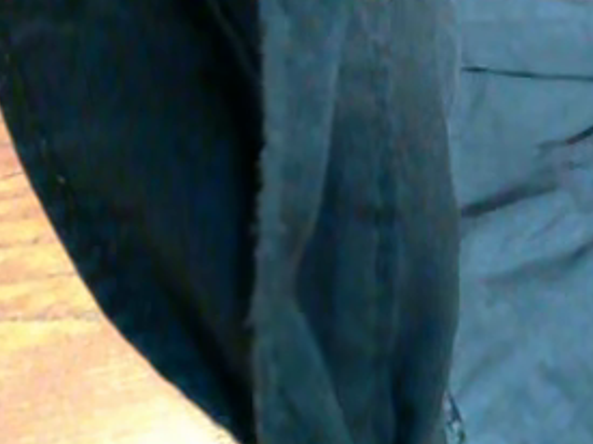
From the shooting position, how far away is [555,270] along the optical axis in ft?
0.989

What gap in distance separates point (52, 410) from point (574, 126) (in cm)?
25.6

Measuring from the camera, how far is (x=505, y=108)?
30.7cm

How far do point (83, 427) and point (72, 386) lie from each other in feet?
0.057

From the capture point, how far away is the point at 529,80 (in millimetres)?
310

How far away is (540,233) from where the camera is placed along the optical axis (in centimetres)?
30.1

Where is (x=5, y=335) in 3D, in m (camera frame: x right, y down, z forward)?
(-0.118, 0.047, 0.294)

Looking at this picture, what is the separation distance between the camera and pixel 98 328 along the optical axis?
0.296 m

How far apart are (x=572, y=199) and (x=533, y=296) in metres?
0.047

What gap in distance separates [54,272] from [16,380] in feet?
0.153

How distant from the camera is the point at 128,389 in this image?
0.965 feet

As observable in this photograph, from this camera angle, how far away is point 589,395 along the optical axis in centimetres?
29.6

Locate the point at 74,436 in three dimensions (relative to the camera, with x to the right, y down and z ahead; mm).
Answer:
(-91, 89, 290)

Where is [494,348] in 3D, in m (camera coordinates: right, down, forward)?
(0.086, 0.055, 0.294)

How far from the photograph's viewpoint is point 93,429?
0.291m

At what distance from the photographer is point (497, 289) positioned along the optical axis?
298 millimetres
